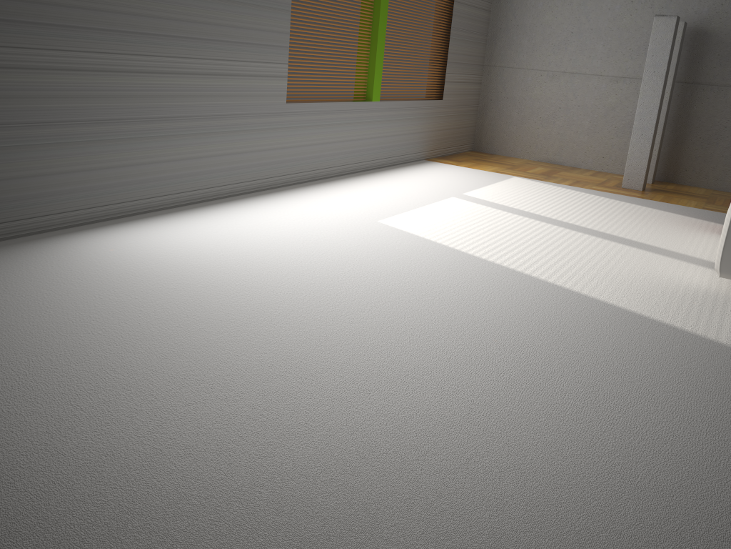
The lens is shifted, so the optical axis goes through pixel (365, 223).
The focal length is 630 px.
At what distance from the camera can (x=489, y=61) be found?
7.95 metres

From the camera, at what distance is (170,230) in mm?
3657

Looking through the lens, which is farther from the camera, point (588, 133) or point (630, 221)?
point (588, 133)

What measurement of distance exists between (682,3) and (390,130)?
344 cm

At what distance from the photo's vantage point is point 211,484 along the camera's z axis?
5.20 feet

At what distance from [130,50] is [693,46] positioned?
229 inches

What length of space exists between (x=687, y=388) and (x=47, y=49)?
330cm

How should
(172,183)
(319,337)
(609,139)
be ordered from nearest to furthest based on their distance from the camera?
(319,337), (172,183), (609,139)

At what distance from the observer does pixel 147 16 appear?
12.1 ft

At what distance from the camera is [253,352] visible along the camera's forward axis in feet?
7.50

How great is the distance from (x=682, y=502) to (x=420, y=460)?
2.30 feet

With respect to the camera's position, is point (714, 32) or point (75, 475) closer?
point (75, 475)

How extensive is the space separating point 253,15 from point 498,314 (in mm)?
2785

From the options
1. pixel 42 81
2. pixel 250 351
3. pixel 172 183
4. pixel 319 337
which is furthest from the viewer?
pixel 172 183

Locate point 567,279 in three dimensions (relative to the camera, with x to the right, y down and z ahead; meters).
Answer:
(1.09, 0.30, 3.42)

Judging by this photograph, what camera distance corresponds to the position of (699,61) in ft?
22.0

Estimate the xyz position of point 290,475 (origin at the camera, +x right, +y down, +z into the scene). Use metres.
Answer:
(-0.19, 0.65, 1.65)

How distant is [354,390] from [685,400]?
1.17 m

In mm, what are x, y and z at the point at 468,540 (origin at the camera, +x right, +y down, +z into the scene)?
(241, 738, 1473)

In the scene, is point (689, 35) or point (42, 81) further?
point (689, 35)

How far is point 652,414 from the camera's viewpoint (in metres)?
2.11

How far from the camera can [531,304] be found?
300cm

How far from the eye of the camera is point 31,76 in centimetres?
318
